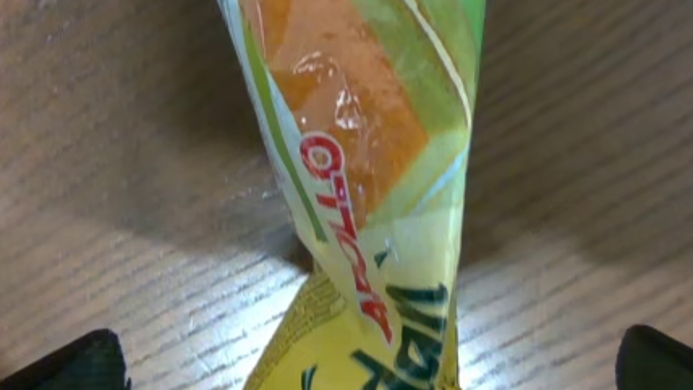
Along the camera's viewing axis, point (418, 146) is 7.3 centimetres out.
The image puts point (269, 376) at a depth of 9.1 centimetres.
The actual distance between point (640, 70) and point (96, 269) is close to 12.8 centimetres.
